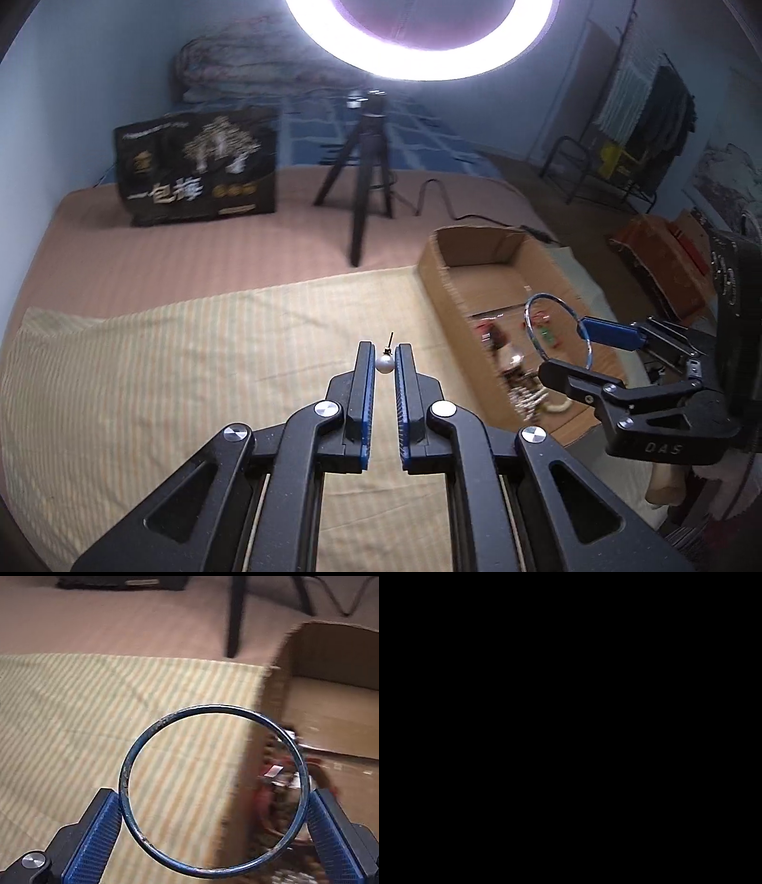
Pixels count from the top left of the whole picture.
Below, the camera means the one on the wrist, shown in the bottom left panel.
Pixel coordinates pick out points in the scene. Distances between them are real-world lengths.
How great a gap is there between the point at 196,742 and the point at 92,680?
13.7cm

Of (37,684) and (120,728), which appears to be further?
(37,684)

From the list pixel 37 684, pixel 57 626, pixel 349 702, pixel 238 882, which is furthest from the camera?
pixel 57 626

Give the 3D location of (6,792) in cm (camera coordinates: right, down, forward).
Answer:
(-17.0, 6.0, 27.3)

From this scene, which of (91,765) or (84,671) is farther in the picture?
(84,671)

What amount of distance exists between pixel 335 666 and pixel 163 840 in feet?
0.66

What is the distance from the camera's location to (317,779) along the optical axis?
206 mm

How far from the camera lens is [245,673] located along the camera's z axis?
309 millimetres

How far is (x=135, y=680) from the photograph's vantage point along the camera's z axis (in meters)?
0.33

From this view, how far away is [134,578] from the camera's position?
414mm

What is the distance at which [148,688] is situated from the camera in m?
0.32

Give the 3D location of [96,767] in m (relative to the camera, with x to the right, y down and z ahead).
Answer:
(-0.079, 0.032, 0.275)

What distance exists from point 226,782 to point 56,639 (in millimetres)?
292

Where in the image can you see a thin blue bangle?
[214, 714]

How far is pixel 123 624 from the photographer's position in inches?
15.41

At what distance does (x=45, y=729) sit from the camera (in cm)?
31.0

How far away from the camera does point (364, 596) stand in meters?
0.36

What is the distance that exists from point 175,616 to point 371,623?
236mm
